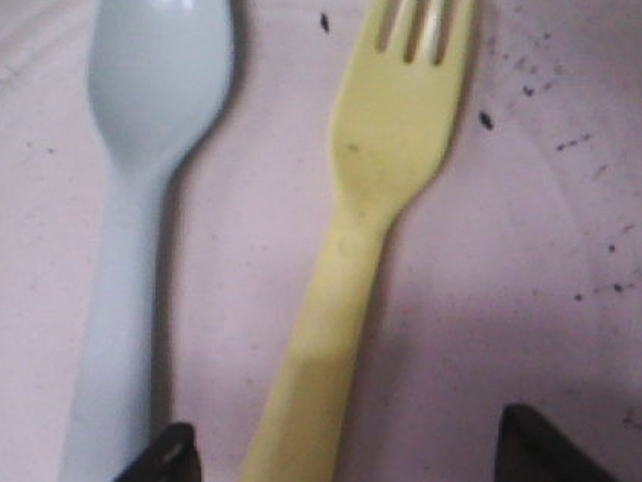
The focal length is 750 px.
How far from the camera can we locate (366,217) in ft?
0.49

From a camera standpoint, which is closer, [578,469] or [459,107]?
[578,469]

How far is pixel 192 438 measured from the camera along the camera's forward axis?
10.8 centimetres

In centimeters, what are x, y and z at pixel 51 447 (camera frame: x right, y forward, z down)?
(-5.7, 16.0, 4.4)

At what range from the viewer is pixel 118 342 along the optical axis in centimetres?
15.3

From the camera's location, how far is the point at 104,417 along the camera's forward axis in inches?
5.95

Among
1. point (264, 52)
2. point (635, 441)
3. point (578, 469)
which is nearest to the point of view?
point (578, 469)

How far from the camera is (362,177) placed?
0.497 feet

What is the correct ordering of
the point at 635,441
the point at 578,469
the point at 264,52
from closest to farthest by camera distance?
the point at 578,469, the point at 635,441, the point at 264,52

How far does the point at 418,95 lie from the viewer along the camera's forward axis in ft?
0.49

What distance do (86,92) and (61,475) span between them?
7.9 cm

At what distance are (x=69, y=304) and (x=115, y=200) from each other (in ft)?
0.09

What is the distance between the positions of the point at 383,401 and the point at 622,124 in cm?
7.2

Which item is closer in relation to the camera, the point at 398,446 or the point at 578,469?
the point at 578,469

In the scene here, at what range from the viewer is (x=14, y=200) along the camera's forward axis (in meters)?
0.17

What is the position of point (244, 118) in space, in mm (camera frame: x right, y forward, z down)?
(-16, 161, -26)

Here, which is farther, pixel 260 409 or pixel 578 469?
pixel 260 409

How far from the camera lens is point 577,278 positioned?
0.489 ft

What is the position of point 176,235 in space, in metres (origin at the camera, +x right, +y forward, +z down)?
(-0.030, 0.159, -0.001)

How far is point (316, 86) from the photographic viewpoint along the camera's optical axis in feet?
0.53

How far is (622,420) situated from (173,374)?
90 millimetres

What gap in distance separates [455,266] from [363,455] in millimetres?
43

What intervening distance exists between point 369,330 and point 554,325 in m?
0.04
